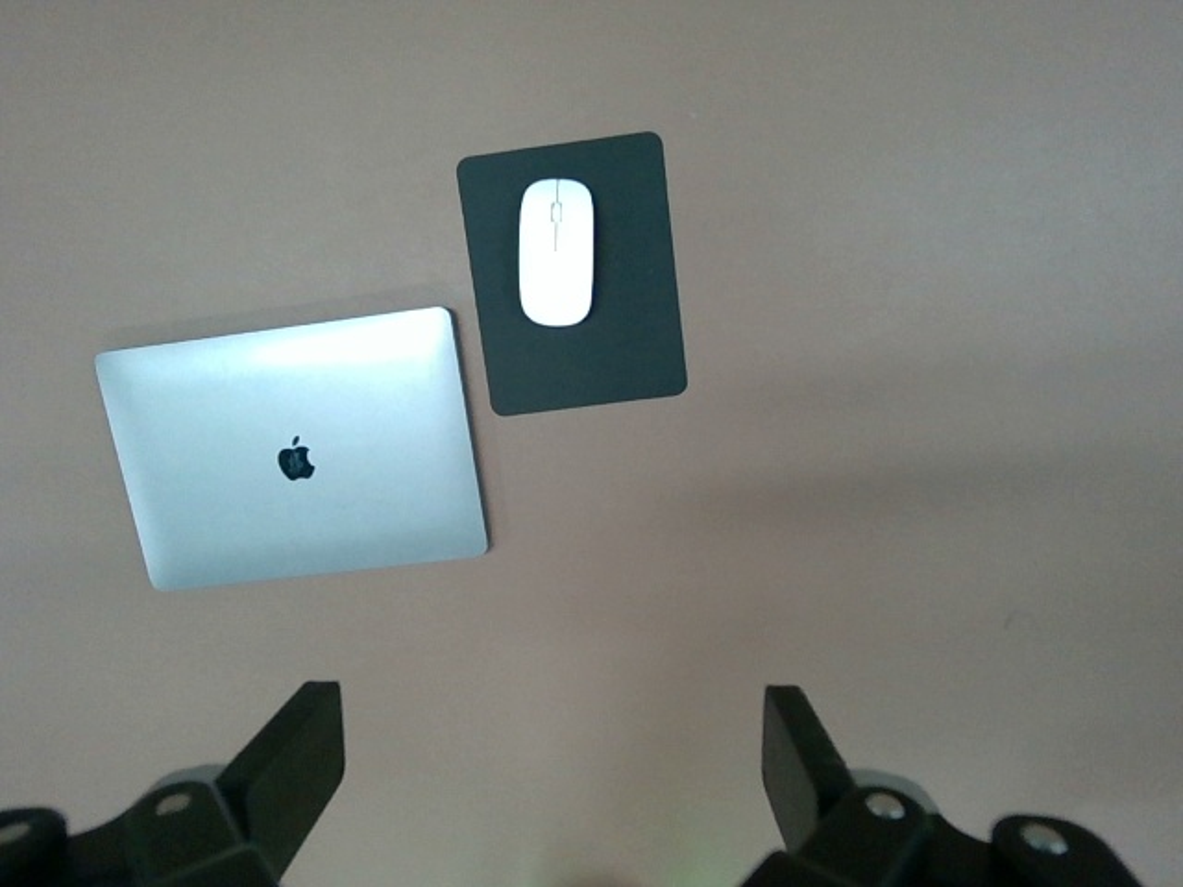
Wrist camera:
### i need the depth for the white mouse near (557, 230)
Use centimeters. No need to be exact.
Estimated at 55 centimeters.

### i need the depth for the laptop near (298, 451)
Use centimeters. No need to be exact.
Estimated at 60 centimeters.

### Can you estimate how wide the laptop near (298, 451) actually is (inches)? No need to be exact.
8 inches, roughly.

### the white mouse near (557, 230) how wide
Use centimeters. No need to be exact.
I'd say 6 centimeters.

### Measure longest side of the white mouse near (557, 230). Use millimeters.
around 111 millimeters

